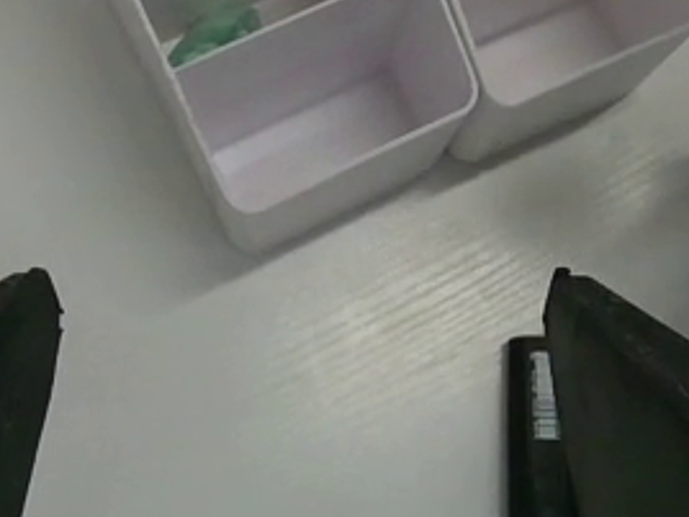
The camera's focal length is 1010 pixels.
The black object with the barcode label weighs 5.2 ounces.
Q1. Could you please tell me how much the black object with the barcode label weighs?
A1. 5.2 ounces

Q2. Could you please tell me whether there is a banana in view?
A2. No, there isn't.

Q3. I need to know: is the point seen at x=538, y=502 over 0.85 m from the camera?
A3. nope

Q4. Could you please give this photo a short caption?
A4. White containers on a pale surface

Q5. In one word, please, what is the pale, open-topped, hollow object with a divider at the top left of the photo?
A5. Container

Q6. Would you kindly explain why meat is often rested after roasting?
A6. Resting lets the juices settle back through the meat, so fewer run out when it is carved.

